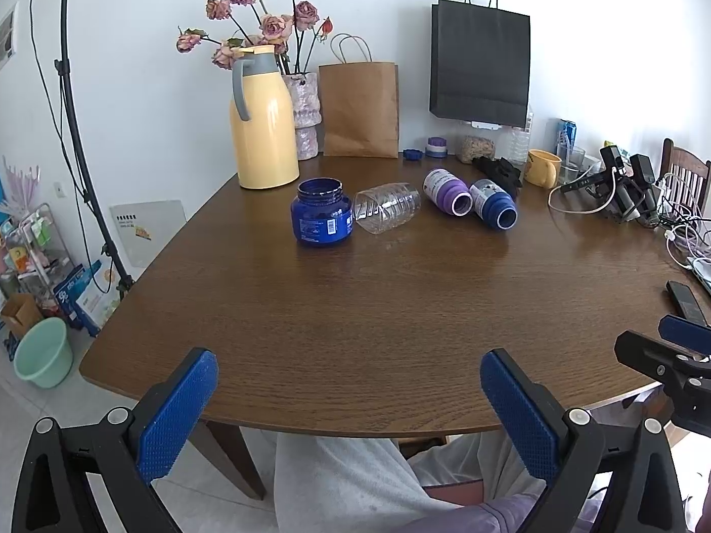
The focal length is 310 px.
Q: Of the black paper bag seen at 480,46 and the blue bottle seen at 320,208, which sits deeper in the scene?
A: the black paper bag
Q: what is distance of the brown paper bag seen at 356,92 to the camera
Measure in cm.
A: approx. 71.8 cm
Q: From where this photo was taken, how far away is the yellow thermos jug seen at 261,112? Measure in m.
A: approx. 0.544 m
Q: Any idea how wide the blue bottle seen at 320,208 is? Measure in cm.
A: approx. 8.2 cm
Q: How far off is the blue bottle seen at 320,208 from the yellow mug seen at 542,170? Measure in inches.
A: approx. 22.1 in
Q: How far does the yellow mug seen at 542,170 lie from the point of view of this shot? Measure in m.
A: approx. 0.614 m
